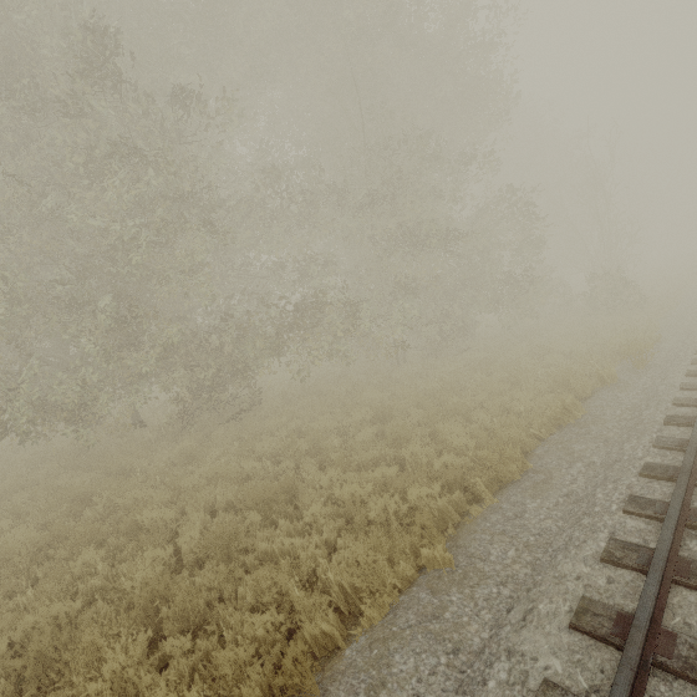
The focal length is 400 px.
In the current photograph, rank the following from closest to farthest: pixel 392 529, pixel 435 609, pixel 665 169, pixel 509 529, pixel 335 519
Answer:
1. pixel 435 609
2. pixel 509 529
3. pixel 392 529
4. pixel 335 519
5. pixel 665 169

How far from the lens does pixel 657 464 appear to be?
18.5 ft

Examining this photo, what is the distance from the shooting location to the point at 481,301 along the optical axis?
1810cm

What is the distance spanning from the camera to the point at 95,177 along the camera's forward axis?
9.75 m

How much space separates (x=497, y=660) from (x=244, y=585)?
3218 mm

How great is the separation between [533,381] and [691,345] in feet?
13.9

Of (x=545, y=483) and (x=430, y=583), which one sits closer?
(x=430, y=583)

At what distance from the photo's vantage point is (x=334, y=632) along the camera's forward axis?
13.5 feet

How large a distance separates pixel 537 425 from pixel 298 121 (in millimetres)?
17183

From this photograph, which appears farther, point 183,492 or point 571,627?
point 183,492

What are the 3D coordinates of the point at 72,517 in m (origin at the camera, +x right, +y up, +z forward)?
(-5.76, -3.53, 7.91)

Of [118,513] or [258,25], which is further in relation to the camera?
[258,25]

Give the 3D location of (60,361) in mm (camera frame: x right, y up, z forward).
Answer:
(-10179, -484, 13545)

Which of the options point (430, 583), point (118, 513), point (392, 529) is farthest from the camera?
point (118, 513)

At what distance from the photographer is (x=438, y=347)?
16492mm

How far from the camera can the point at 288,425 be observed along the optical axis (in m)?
11.2

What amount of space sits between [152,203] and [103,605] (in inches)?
367

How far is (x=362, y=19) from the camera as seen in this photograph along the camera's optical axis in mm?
15046

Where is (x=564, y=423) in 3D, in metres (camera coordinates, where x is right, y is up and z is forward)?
(4.30, -1.53, 8.14)

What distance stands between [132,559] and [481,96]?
2021cm

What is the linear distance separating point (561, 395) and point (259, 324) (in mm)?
9085

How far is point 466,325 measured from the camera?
1746cm

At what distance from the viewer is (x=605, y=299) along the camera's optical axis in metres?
19.8
